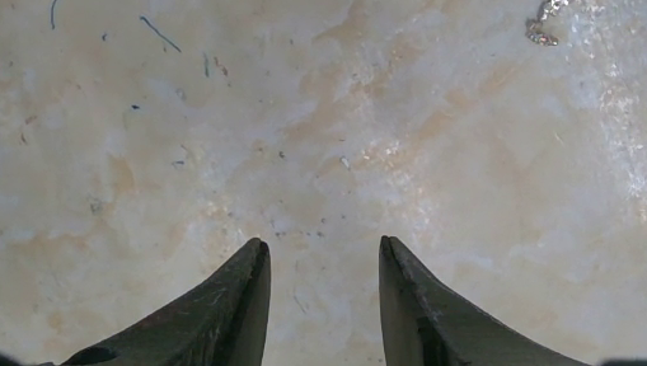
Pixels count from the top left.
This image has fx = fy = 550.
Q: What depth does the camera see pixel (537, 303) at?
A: 25.5 centimetres
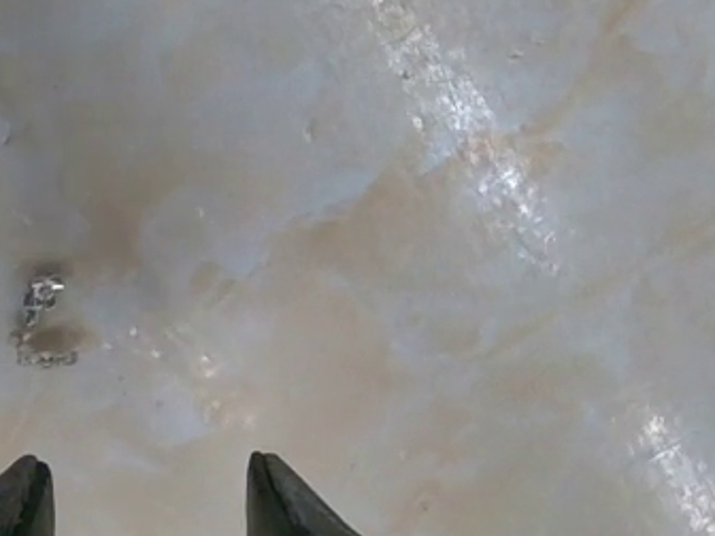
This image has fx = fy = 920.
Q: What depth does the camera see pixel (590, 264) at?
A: 18.9 centimetres
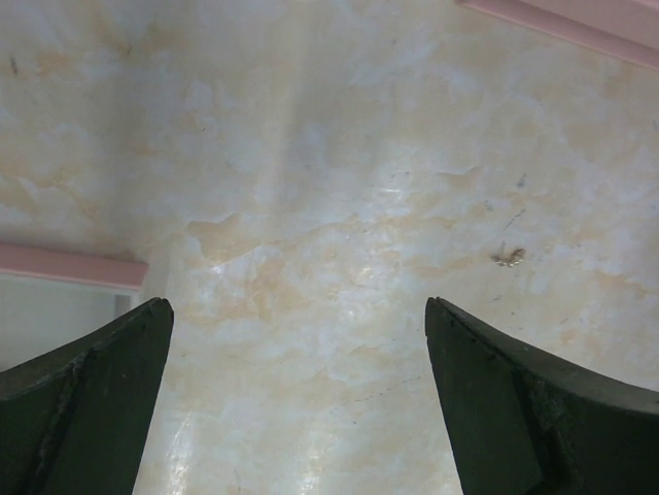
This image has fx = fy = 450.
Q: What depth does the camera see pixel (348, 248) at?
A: 27.7 centimetres
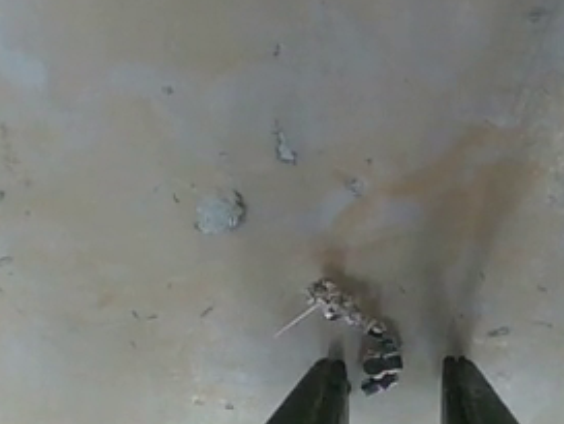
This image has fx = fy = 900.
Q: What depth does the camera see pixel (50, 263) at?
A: 14.3 centimetres
